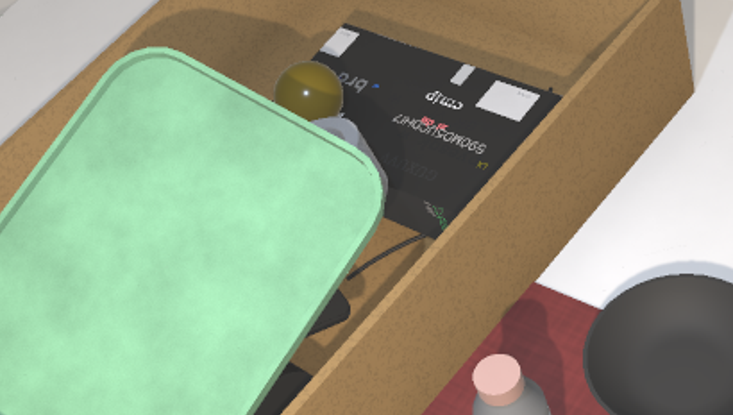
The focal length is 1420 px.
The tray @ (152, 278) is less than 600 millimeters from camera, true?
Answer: no
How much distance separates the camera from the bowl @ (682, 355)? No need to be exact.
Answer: 984 millimeters from the camera.
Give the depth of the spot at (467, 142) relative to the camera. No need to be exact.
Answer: It's 1101 millimeters away.
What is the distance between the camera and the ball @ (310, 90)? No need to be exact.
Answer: Roughly 1116 millimeters from the viewpoint.
